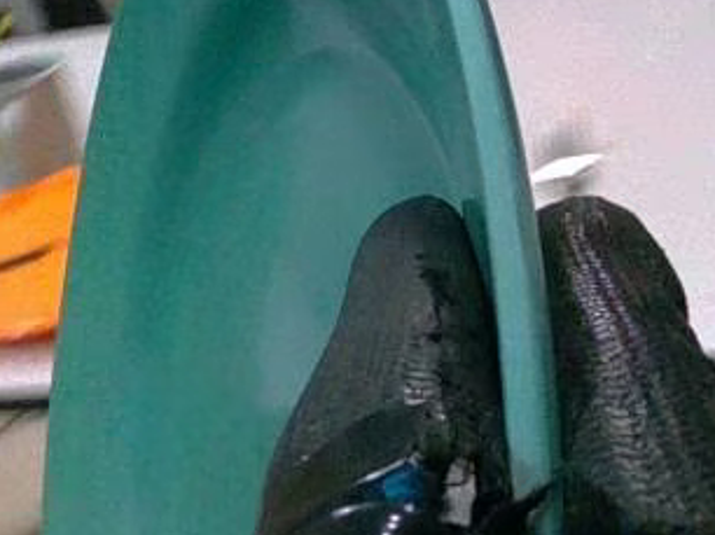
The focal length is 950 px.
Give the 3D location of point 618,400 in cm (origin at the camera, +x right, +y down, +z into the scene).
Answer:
(1.8, 0.9, 6.4)

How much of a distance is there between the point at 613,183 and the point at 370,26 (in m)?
0.400

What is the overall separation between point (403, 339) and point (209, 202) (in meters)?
0.136

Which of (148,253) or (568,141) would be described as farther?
(568,141)

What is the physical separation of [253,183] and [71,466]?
0.271ft

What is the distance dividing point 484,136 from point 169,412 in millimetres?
147

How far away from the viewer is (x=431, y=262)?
0.078m

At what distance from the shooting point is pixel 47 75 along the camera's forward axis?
2.201 feet

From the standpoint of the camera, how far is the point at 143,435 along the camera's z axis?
0.213 m

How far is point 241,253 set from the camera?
0.189 metres

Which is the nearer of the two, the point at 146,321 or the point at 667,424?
the point at 667,424

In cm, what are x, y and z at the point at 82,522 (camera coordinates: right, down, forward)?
(-5.9, 5.5, 21.6)

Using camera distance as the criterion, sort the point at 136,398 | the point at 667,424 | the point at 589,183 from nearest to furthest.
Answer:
the point at 667,424 → the point at 136,398 → the point at 589,183

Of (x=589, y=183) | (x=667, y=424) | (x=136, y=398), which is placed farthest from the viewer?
(x=589, y=183)

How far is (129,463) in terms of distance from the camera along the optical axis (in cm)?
21.4

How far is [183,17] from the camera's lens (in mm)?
189

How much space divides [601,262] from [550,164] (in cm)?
48.2

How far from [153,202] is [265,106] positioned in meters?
0.048

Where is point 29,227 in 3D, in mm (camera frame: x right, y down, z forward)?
(-206, -26, 609)

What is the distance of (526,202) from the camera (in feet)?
0.242

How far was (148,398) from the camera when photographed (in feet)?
0.701

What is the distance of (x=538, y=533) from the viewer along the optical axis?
0.064 meters

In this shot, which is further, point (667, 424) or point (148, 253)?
point (148, 253)
